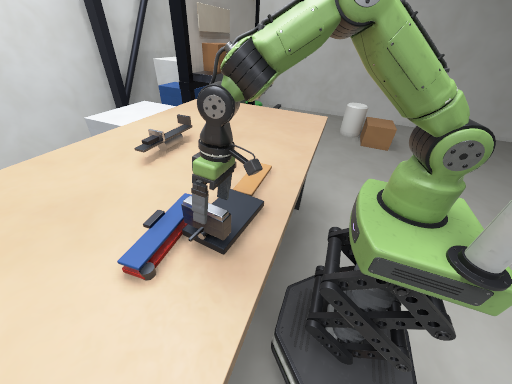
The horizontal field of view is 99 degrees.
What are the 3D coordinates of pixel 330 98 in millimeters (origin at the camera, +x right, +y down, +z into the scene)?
(1429, -1793, 4228)

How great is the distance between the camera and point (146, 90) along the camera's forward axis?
317.6 cm

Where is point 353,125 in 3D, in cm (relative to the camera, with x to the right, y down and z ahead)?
(145.4, -99.2, 328.9)

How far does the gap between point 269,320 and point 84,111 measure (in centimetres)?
286.2

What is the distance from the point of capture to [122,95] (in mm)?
2689

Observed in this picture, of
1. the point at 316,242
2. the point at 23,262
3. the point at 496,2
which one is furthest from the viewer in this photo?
the point at 496,2

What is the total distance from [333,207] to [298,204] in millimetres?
343

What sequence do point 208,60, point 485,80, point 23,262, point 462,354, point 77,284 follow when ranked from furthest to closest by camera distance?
point 485,80, point 208,60, point 462,354, point 23,262, point 77,284

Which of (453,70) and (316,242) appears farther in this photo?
(453,70)

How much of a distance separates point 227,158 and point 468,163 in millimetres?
439

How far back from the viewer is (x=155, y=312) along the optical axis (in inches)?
16.35

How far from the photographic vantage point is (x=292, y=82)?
4.317 m

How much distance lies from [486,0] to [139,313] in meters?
5.002

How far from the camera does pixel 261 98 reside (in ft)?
15.411

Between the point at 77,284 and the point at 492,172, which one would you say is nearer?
the point at 77,284

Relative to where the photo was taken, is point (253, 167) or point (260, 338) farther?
point (260, 338)

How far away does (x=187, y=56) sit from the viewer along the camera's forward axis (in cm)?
172.3

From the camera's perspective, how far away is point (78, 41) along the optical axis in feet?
7.392

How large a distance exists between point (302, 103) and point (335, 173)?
8.352ft

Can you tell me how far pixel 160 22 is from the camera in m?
3.110

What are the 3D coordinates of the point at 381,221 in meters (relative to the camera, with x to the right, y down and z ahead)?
(0.274, 0.064, 0.481)

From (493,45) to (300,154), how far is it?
168.02 inches

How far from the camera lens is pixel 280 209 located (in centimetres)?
68.2
